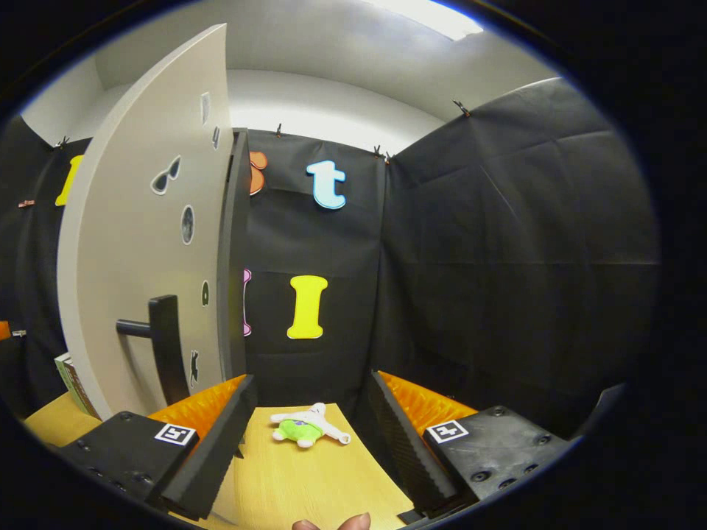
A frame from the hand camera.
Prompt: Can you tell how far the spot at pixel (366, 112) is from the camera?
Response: about 1.123 metres

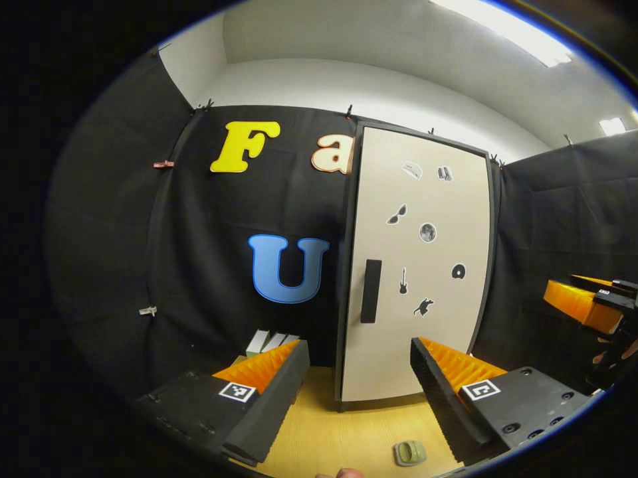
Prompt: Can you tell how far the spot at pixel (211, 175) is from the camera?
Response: about 0.806 metres

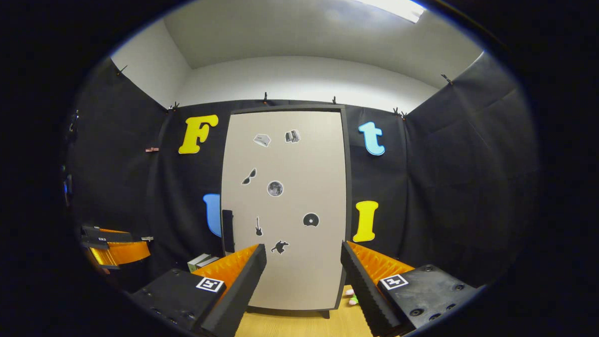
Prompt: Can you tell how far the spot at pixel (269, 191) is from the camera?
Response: about 0.344 metres

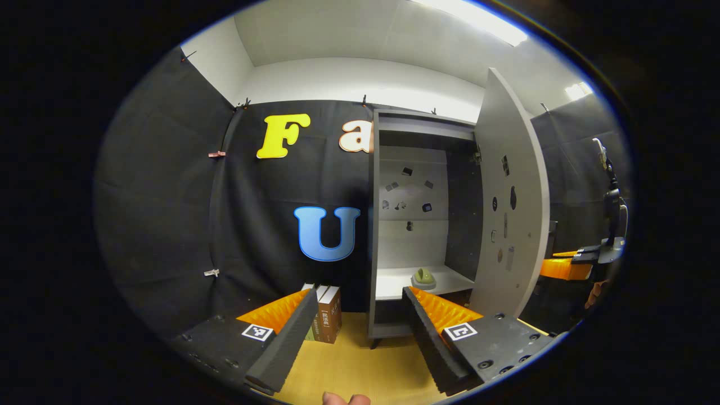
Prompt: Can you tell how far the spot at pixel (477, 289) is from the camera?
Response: about 0.432 metres

